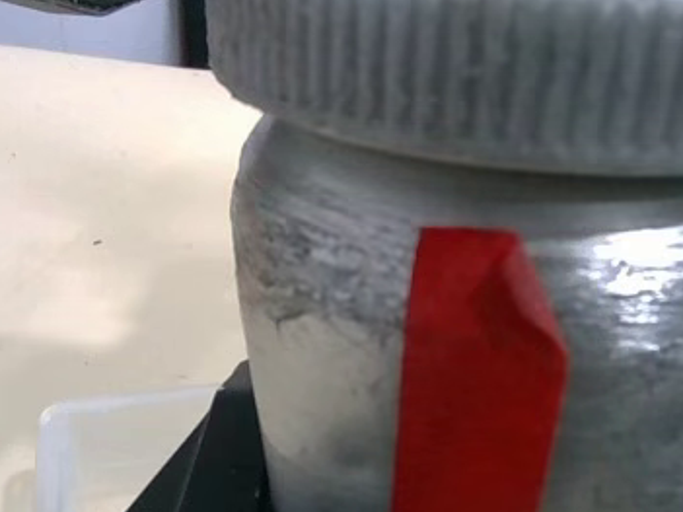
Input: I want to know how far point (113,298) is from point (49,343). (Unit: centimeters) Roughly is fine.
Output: About 4 centimeters apart.
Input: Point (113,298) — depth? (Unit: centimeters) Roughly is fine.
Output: 33 centimeters from the camera.
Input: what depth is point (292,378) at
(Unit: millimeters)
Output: Around 59 millimeters.
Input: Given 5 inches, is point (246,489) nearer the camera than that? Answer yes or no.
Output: yes
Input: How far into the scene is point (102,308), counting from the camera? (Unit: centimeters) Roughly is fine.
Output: 33 centimeters from the camera.
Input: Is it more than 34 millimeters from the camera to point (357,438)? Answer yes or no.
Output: yes
